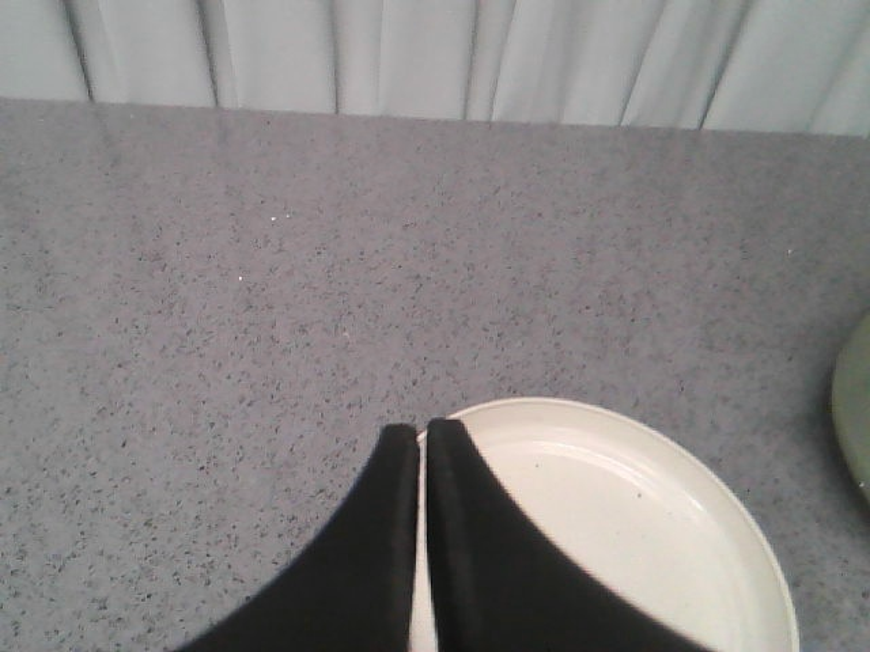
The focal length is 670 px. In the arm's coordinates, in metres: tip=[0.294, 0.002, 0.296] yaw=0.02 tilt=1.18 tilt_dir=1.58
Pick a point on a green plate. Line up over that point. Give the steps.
Green plate: at (847, 427)
Spot straight below the gripper: (410, 588)
Error right in the image ≈ 0.237 m
Error up in the image ≈ 0.143 m
Image right, in the arm's axes = (cos(yaw), sin(yaw)) = (cos(0.02), sin(0.02)) = (1.000, 0.020)
Image up, in the arm's axes = (-sin(yaw), cos(yaw)) = (-0.020, 1.000)
Move = error right * image right + error up * image up = 0.237 * (1.000, 0.020) + 0.143 * (-0.020, 1.000) = (0.234, 0.148) m
New position = tip + move = (0.294, 0.002) + (0.234, 0.148) = (0.528, 0.150) m
Distance to move = sqrt(0.234^2 + 0.148^2) = 0.277 m
Lined up before the move (within 0.02 m)? 0.277 >= 0.02, so no
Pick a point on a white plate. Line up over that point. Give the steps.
White plate: at (635, 510)
Spot straight below the gripper: (410, 588)
Error right in the image ≈ 0.122 m
Error up in the image ≈ 0.109 m
Image right, in the arm's axes = (cos(yaw), sin(yaw)) = (cos(0.02), sin(0.02)) = (1.000, 0.020)
Image up, in the arm's axes = (-sin(yaw), cos(yaw)) = (-0.020, 1.000)
Move = error right * image right + error up * image up = 0.122 * (1.000, 0.020) + 0.109 * (-0.020, 1.000) = (0.120, 0.111) m
New position = tip + move = (0.294, 0.002) + (0.120, 0.111) = (0.414, 0.113) m
Distance to move = sqrt(0.120^2 + 0.111^2) = 0.163 m
Lined up before the move (within 0.02 m)? 0.163 >= 0.02, so no
